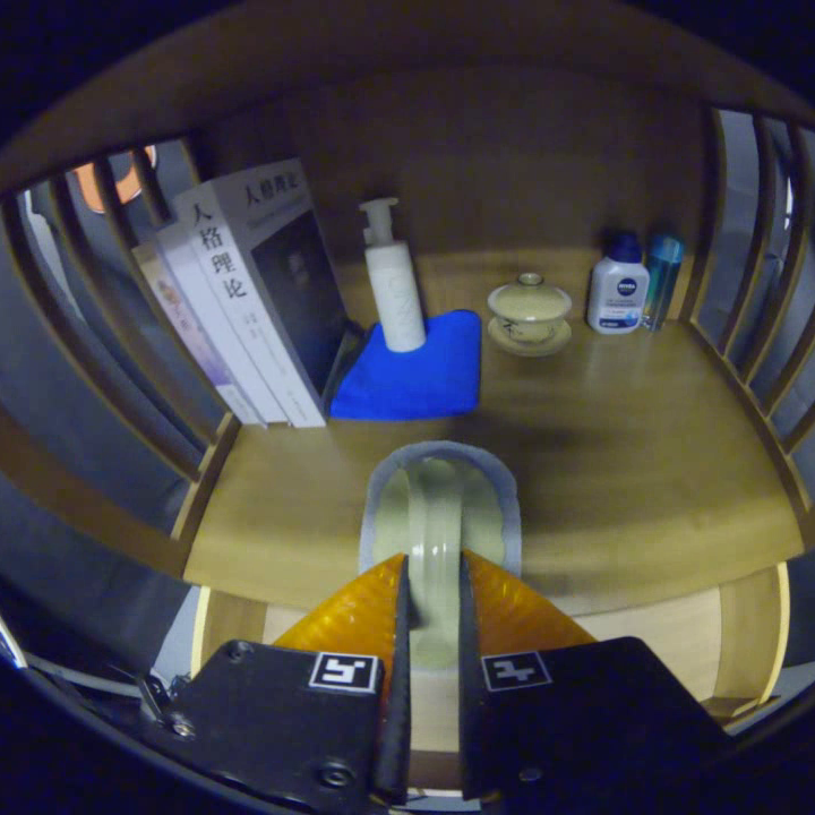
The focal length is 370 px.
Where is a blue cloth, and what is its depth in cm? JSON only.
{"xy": [420, 383], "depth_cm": 32.2}
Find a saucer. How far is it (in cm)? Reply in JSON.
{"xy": [531, 349], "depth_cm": 34.5}
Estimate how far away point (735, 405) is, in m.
0.274
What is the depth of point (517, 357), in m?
0.361
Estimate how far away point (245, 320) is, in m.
0.228
